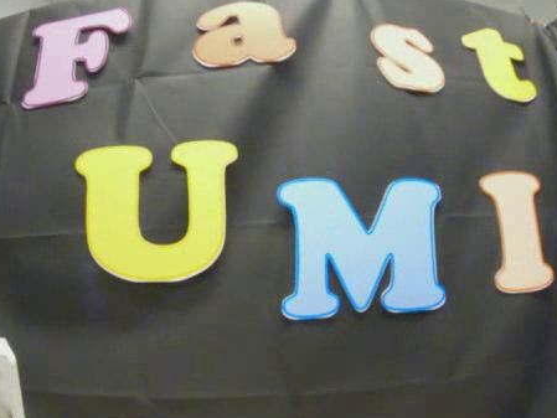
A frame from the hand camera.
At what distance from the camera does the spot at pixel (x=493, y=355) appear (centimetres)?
About 80.2 cm
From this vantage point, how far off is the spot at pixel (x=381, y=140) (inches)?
About 34.9 in
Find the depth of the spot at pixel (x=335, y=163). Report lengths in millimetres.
About 870 mm
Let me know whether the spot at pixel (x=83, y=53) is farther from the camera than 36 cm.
Yes
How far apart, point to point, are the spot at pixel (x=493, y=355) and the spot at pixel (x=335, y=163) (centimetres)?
About 63.8 cm
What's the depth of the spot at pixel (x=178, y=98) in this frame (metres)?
About 0.883 m
